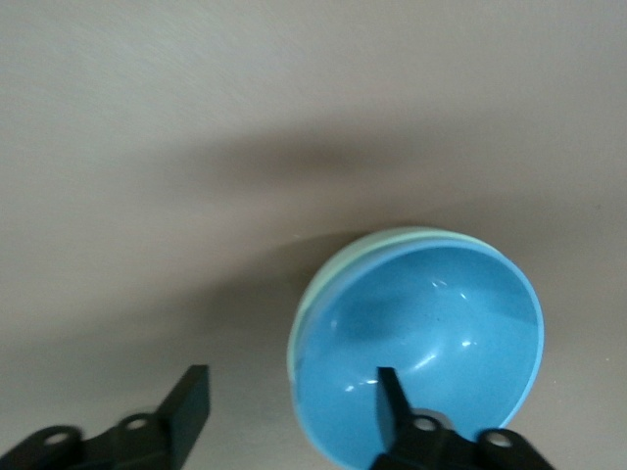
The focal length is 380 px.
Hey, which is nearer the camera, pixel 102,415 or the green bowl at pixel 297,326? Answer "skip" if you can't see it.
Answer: The green bowl at pixel 297,326
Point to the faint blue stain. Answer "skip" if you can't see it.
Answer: skip
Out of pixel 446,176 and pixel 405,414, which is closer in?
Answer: Pixel 405,414
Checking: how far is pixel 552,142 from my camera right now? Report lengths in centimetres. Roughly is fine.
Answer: Approx. 24 centimeters
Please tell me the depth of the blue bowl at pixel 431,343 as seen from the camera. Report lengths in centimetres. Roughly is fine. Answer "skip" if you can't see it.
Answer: Approx. 24 centimeters
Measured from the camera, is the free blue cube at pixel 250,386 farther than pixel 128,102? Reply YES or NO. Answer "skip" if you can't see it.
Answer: skip
